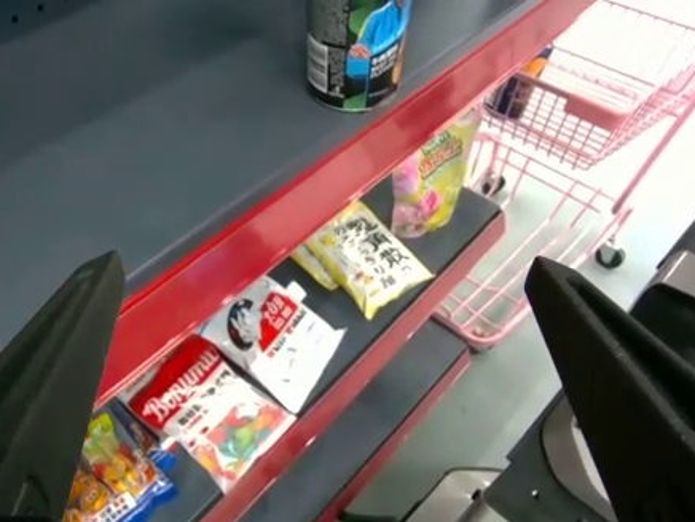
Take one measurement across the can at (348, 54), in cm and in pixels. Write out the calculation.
Real size ≈ 6.2 cm
Endpoints: (308, 54), (402, 56)
Size in the image = √((402 − 308)² + (56 − 54)²) = 94 px
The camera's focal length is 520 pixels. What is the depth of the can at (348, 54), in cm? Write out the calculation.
Depth = focal length × real size ÷ size in the image = 520 × 6.2 ÷ 94 = 34.3 cm
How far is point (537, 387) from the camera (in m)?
1.273
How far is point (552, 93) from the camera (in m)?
0.739
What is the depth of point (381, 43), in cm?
32.7
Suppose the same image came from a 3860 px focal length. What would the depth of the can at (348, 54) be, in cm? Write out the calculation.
Depth = focal length × real size ÷ size in the image = 3860 × 6.2 ÷ 94 = 254.6 cm
